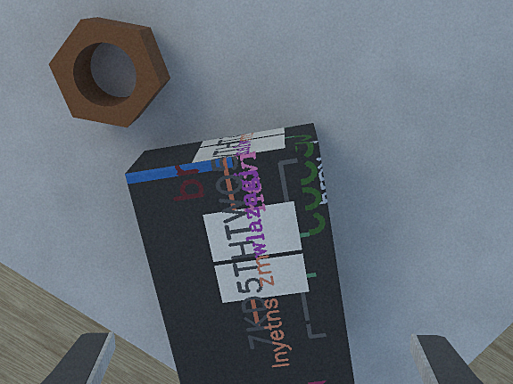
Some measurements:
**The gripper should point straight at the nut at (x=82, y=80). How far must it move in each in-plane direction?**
0.061 m to the left and 0.046 m up

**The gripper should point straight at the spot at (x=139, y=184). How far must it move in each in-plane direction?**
0.039 m to the left and 0.015 m up

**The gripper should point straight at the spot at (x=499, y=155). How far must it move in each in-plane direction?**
0.085 m to the right and 0.019 m up

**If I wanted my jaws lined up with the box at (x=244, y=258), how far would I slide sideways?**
0.005 m to the left

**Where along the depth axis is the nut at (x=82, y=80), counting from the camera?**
0.184 m

